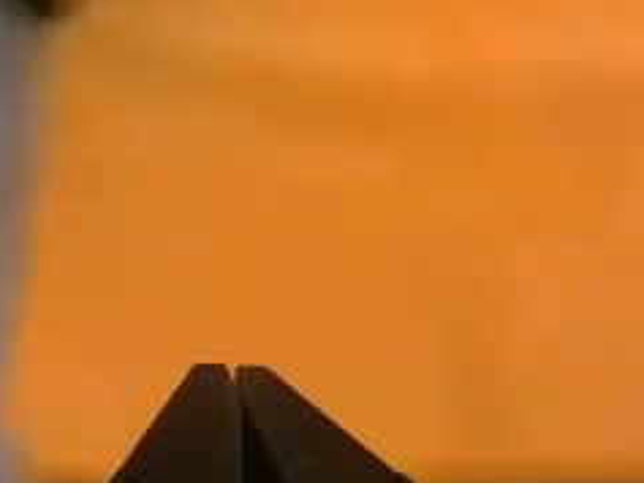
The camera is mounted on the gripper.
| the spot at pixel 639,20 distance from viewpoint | 22.9 centimeters. |
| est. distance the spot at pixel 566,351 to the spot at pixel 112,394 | 13.1 centimeters. |
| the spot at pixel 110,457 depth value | 25.7 centimeters. |
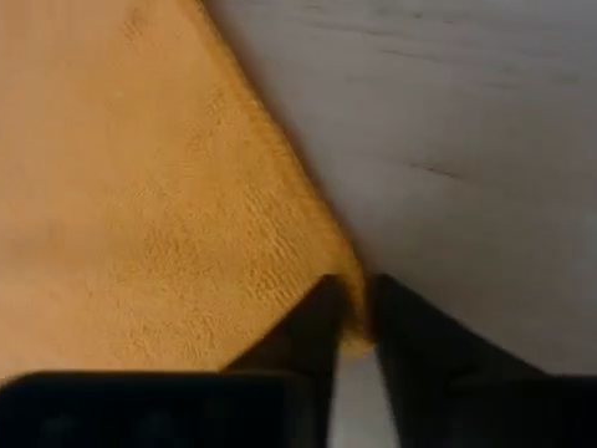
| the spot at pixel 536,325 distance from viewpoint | 8.1 centimeters. |
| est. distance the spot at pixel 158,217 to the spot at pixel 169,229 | 0.5 centimeters. |
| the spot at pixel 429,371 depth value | 6.4 centimeters. |
